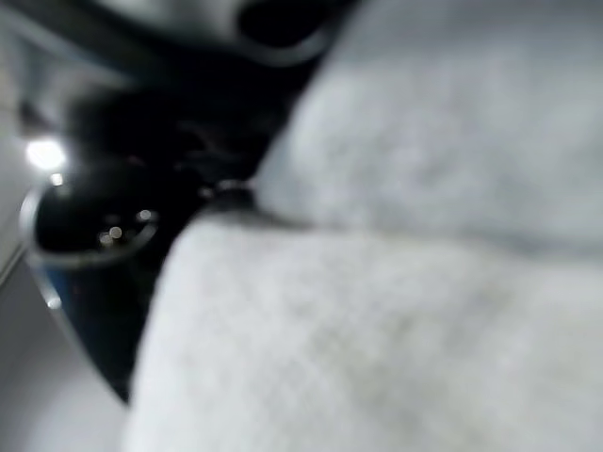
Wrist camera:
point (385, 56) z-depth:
5 centimeters
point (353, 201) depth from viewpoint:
6 centimeters
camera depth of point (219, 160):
6 centimeters
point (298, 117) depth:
6 centimeters
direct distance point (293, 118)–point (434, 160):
3 centimeters
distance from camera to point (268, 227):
6 centimeters
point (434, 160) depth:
5 centimeters
